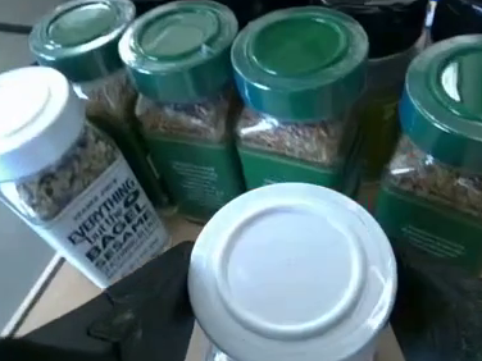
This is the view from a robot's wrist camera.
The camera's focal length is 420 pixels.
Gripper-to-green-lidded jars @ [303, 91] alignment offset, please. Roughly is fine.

6 millimeters to the right, 39 millimeters up

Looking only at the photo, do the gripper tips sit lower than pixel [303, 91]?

yes

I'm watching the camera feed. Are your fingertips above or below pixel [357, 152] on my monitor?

below

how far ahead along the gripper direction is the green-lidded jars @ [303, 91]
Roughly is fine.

~28 millimeters

